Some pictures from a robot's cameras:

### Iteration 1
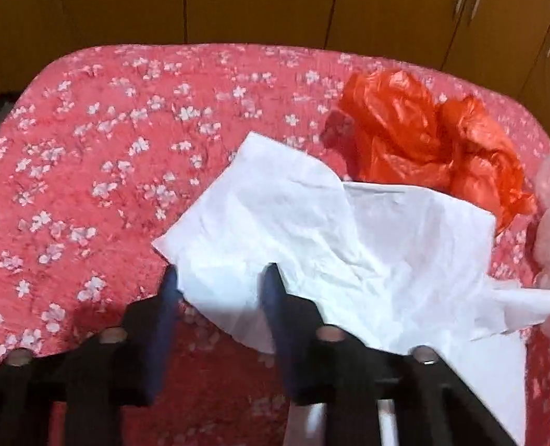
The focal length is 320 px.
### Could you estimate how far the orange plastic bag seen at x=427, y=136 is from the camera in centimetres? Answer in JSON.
{"estimate_cm": 14.6}

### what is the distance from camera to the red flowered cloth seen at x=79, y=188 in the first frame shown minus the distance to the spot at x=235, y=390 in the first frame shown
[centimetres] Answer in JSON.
{"estimate_cm": 3.6}


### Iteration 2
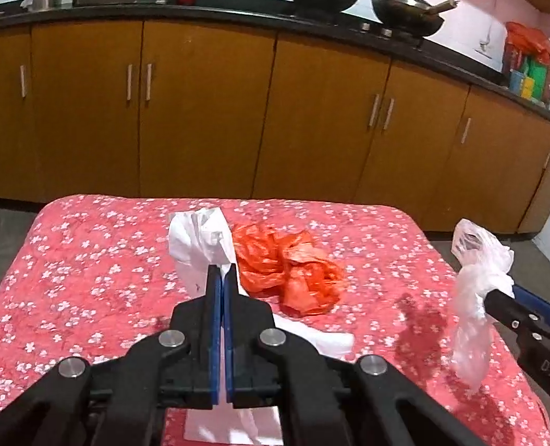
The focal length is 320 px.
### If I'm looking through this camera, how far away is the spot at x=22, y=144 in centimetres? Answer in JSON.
{"estimate_cm": 81.3}


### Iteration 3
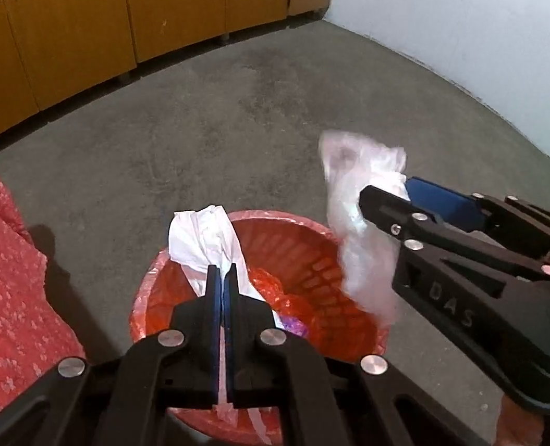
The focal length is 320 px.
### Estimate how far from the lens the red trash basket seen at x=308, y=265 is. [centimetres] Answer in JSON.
{"estimate_cm": 44.1}


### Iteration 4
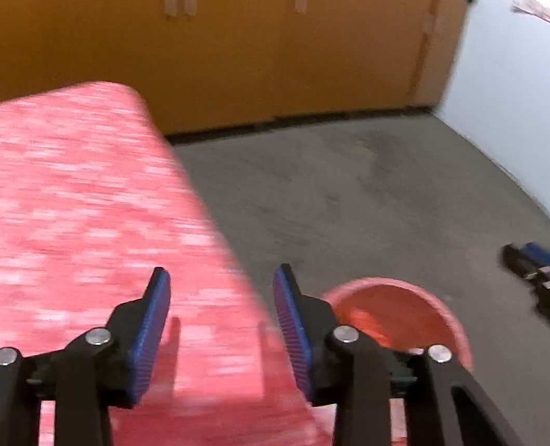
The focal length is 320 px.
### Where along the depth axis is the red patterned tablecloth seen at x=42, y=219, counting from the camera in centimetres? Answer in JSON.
{"estimate_cm": 18.9}


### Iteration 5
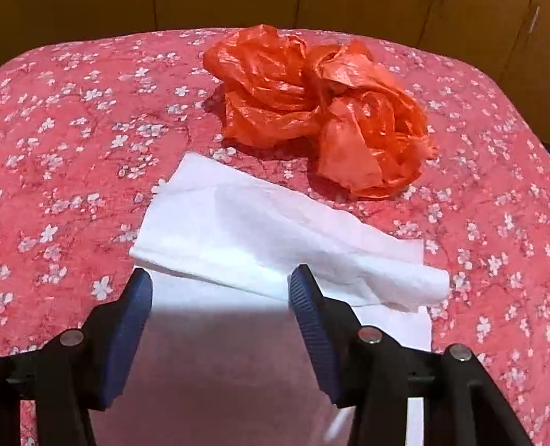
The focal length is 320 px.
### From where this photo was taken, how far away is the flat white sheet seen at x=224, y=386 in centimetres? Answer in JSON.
{"estimate_cm": 10.3}

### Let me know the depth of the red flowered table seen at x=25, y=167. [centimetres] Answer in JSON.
{"estimate_cm": 14.2}


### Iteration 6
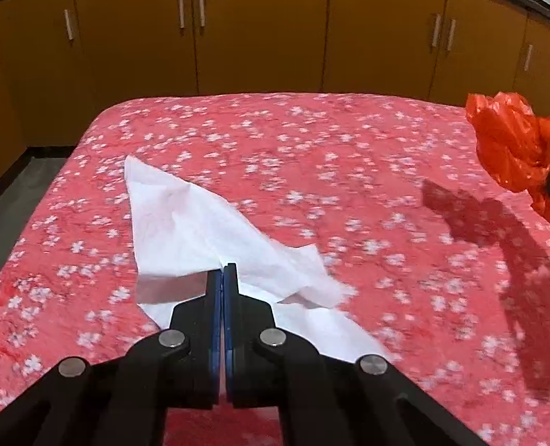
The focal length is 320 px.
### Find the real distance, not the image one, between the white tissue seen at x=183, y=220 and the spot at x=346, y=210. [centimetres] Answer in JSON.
{"estimate_cm": 13.4}

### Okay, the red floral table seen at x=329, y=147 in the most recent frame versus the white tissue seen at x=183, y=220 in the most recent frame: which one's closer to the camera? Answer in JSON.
{"estimate": "white tissue"}

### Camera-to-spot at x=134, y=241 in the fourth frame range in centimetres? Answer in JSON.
{"estimate_cm": 19.5}

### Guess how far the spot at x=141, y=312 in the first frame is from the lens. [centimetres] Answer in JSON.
{"estimate_cm": 8.8}

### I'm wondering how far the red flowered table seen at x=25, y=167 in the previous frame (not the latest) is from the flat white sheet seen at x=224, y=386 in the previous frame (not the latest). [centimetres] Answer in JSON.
{"estimate_cm": 15.9}

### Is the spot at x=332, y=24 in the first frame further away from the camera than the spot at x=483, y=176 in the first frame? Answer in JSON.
{"estimate": true}

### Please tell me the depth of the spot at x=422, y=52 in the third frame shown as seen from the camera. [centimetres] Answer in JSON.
{"estimate_cm": 130.3}

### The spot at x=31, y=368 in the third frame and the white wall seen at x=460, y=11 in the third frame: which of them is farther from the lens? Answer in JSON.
{"estimate": "white wall seen at x=460, y=11 in the third frame"}

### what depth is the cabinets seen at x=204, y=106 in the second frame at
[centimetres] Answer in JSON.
{"estimate_cm": 87.1}

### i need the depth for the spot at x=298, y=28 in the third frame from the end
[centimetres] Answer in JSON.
{"estimate_cm": 96.1}

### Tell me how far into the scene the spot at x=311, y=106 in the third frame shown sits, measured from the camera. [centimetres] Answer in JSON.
{"estimate_cm": 100.7}

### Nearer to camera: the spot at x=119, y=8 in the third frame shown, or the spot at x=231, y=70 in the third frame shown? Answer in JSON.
{"estimate": "spot at x=119, y=8 in the third frame shown"}

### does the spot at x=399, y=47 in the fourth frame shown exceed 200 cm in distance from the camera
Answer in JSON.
{"estimate": false}

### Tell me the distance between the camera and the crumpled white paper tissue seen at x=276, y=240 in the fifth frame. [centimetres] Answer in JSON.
{"estimate_cm": 12.7}

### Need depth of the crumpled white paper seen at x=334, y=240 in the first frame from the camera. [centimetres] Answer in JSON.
{"estimate_cm": 12.2}

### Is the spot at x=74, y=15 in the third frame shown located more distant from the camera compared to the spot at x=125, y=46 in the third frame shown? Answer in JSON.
{"estimate": false}

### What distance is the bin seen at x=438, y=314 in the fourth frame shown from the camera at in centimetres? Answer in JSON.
{"estimate_cm": 46.4}

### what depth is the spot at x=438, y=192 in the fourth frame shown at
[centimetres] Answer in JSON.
{"estimate_cm": 115.7}

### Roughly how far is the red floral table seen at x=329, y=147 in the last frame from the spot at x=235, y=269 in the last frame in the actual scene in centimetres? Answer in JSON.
{"estimate_cm": 19.9}

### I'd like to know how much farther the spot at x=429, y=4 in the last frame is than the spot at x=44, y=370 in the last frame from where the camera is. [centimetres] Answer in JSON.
{"estimate_cm": 58.0}

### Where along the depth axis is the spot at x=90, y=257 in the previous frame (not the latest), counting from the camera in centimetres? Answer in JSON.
{"estimate_cm": 12.1}

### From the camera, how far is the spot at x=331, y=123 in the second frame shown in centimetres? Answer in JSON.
{"estimate_cm": 97.0}

